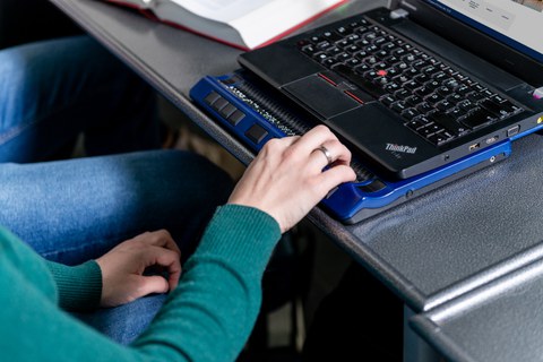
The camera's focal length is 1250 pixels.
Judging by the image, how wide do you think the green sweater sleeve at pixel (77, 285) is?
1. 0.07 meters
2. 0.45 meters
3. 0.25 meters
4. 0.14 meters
1. 0.07 meters
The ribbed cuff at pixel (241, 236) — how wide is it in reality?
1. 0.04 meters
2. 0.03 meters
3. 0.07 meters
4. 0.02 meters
3. 0.07 meters
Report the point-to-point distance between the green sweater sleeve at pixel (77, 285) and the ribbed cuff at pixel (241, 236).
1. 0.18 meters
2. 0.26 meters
2. 0.26 meters
